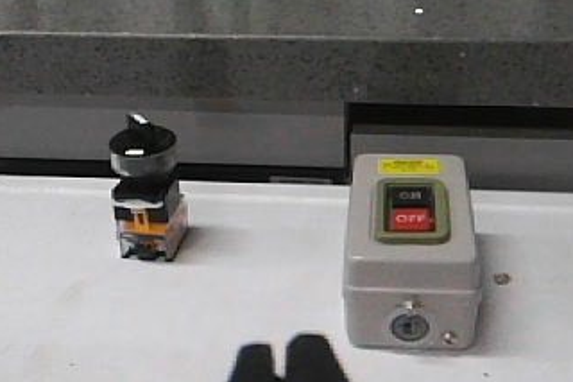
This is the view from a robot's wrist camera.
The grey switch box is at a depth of 0.379 metres.
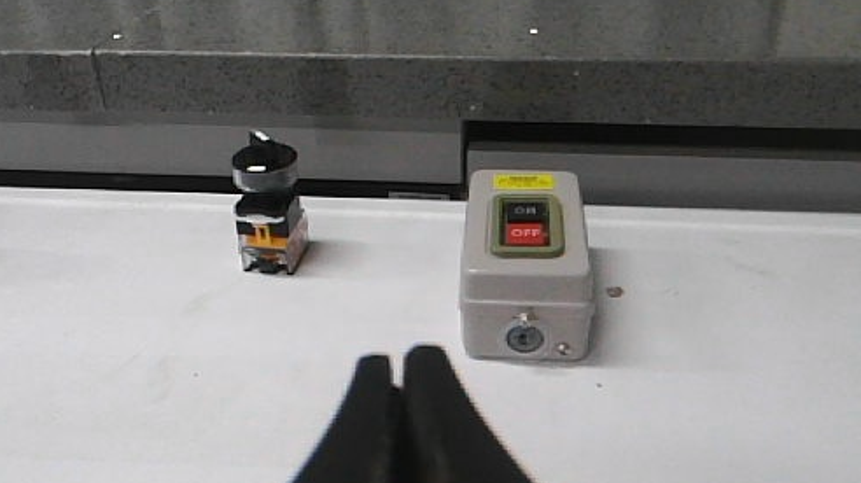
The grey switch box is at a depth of 0.381 metres.
